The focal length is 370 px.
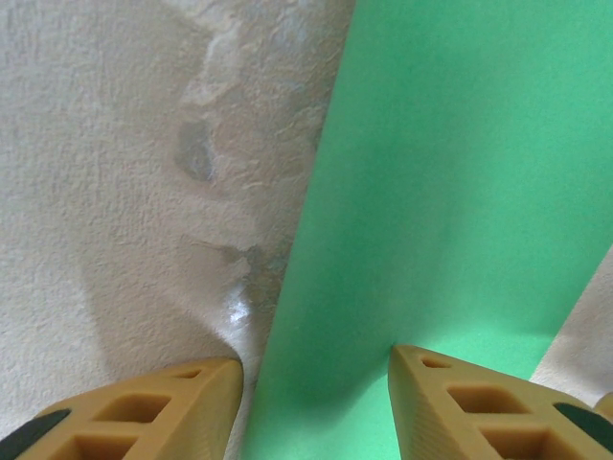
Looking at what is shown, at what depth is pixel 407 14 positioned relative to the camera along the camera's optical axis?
0.204ft

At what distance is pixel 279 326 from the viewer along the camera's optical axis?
86 mm

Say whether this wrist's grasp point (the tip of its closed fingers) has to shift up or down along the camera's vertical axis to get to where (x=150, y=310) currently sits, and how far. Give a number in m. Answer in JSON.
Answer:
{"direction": "up", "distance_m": 0.017}

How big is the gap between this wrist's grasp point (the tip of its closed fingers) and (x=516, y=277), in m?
0.058

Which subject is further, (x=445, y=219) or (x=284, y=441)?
(x=284, y=441)

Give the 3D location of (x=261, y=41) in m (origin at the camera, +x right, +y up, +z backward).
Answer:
(-0.007, 0.030, -0.061)

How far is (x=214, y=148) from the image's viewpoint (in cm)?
6.7

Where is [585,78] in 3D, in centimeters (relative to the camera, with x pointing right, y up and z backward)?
(5.7, 3.0, -7.5)

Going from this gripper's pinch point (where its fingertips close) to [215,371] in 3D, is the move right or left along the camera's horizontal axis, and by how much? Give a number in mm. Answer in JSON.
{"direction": "left", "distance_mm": 20}

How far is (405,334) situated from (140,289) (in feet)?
0.209

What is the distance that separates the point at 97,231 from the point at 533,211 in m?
0.094

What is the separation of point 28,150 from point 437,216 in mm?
78

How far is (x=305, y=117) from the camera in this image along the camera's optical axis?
2.66 inches

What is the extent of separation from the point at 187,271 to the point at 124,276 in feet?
0.040

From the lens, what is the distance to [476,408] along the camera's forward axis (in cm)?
7.3

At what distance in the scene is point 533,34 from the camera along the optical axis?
68mm

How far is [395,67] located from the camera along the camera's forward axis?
66 mm

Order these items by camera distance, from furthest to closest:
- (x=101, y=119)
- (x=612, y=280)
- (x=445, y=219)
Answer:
(x=612, y=280) → (x=445, y=219) → (x=101, y=119)

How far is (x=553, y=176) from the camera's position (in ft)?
0.275

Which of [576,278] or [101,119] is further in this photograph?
[576,278]

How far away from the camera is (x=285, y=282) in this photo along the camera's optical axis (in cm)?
8.1

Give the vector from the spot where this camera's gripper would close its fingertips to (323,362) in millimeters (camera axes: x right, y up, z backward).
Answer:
(4, 1, 1)

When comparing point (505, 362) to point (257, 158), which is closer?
point (257, 158)

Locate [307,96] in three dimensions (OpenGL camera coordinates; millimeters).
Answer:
(1, 23, -66)

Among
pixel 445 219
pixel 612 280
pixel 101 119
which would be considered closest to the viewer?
pixel 101 119
